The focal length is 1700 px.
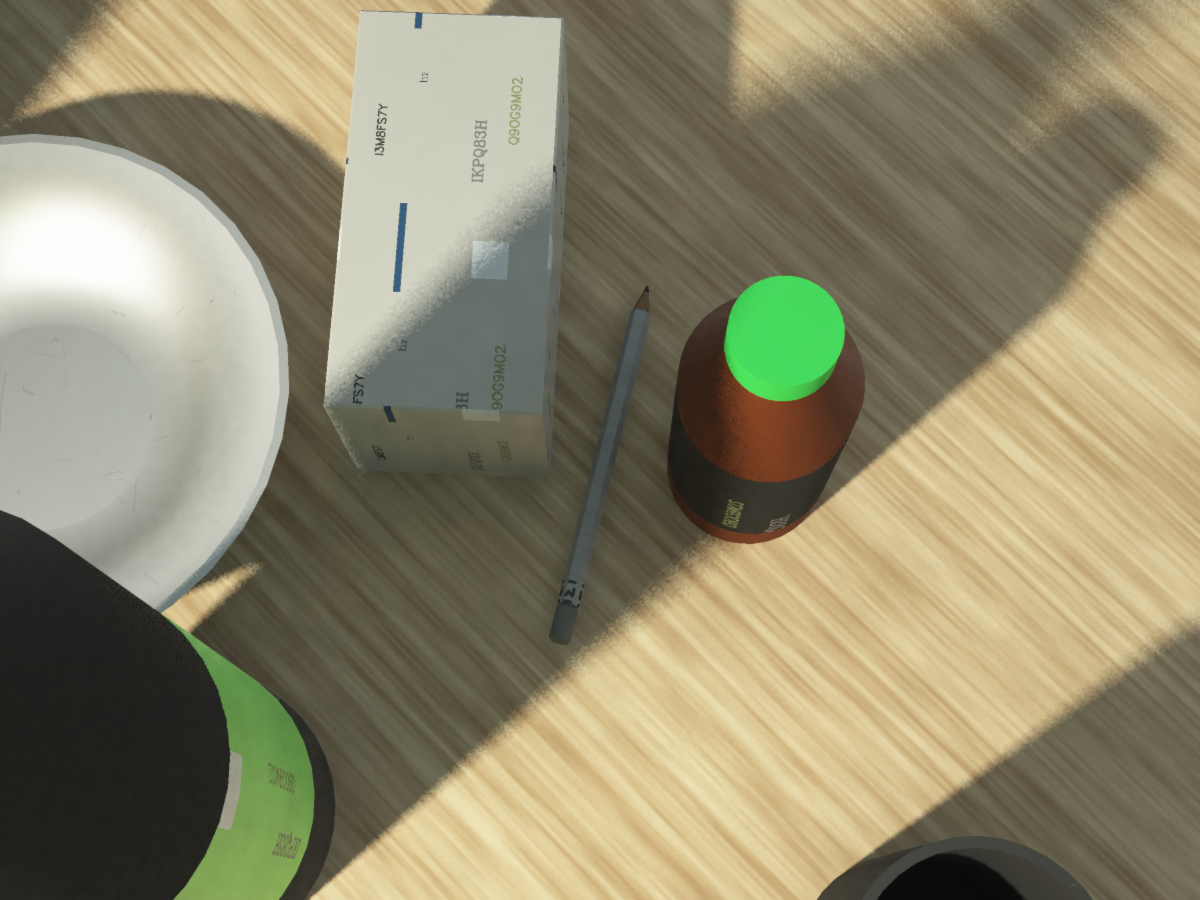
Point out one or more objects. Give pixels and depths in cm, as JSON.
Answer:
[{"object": "box", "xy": [451, 245], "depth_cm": 50.8}]

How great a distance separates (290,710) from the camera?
0.521 m

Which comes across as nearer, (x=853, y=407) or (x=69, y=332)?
(x=853, y=407)

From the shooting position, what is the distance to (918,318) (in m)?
0.578

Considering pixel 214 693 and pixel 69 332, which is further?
pixel 69 332

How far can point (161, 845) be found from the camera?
34.3 cm

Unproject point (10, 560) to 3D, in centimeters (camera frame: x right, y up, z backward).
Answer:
(-10.6, -2.0, -30.5)

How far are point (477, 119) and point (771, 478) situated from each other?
0.476ft

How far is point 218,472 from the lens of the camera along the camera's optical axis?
550 millimetres

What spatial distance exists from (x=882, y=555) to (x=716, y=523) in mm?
59

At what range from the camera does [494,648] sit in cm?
54.8

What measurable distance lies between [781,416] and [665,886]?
165mm

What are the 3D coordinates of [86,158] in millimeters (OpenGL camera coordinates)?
(-168, 95, -555)

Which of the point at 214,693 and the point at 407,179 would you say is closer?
the point at 214,693

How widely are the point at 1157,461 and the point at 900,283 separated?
104 mm

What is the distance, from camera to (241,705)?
1.359ft

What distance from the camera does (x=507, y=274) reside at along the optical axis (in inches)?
19.91

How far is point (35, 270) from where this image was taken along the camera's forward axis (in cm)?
57.6
